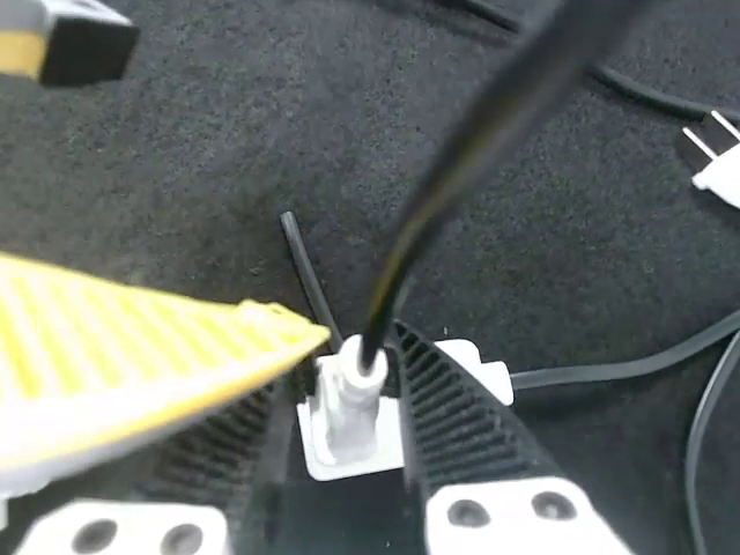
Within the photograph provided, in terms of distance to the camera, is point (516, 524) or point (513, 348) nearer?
point (516, 524)

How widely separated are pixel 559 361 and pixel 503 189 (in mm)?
57

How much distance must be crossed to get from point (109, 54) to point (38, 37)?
1.2 cm

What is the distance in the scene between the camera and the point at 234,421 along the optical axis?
9.4cm

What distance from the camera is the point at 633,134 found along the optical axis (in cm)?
17.8

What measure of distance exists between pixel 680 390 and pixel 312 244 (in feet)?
0.394

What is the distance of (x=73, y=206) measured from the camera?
16.6 centimetres

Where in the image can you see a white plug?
[342, 411]

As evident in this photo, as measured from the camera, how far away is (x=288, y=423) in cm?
10.5

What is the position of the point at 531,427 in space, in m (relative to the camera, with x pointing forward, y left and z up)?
(0.155, -0.049, -0.046)

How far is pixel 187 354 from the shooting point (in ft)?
0.206

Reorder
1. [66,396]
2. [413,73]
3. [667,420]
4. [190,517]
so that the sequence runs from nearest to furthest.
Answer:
[66,396] < [190,517] < [667,420] < [413,73]

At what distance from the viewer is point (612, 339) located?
0.162 metres

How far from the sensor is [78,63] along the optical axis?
92 mm

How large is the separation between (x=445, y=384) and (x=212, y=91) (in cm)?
12.8

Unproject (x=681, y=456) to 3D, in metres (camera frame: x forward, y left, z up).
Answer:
(0.154, -0.093, -0.055)

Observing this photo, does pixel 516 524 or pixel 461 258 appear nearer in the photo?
pixel 516 524

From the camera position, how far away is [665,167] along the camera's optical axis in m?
0.175
